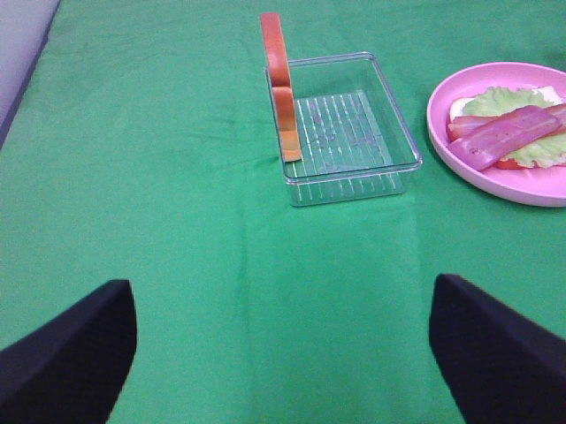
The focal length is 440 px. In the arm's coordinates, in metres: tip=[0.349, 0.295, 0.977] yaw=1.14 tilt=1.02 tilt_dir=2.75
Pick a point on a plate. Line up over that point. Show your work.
Plate: pixel (539, 187)
Where the gripper would land: below the picture
Offset right in the picture: about 0.252 m
Offset up in the picture: about 0.224 m
Picture right, in the arm's axes = (cos(yaw), sin(yaw)) = (cos(1.14), sin(1.14)) = (0.418, 0.909)
Picture up, in the arm's axes = (-sin(yaw), cos(yaw)) = (-0.909, 0.418)
Move = offset right * picture right + offset up * picture up = 0.252 * (0.418, 0.909) + 0.224 * (-0.909, 0.418) = (-0.098, 0.323) m
Target = tip + move = (0.349, 0.295) + (-0.098, 0.323) = (0.251, 0.618) m
Distance to move = sqrt((-0.098)^2 + 0.323^2) = 0.338 m
Lined up before moving (within 0.02 m)? 0.338 >= 0.02, so no
